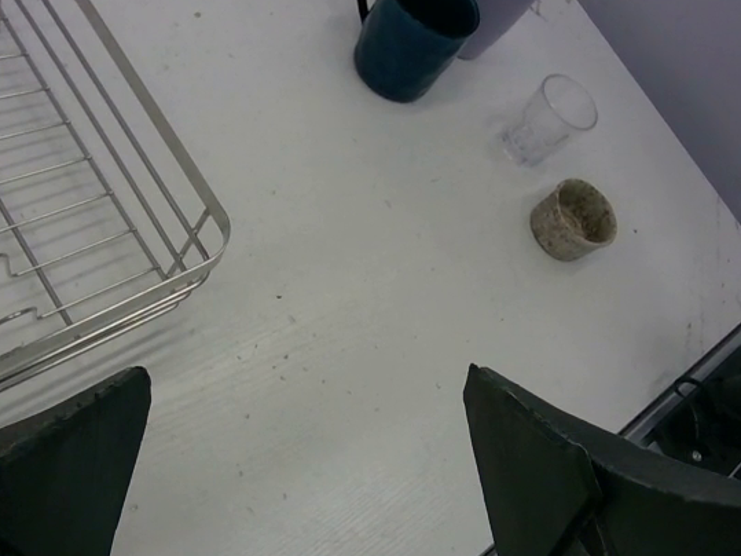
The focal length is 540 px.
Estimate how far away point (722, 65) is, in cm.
65.5
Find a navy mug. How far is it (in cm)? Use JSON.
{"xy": [415, 26], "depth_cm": 43.0}
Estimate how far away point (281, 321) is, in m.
0.385
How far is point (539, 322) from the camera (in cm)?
47.6
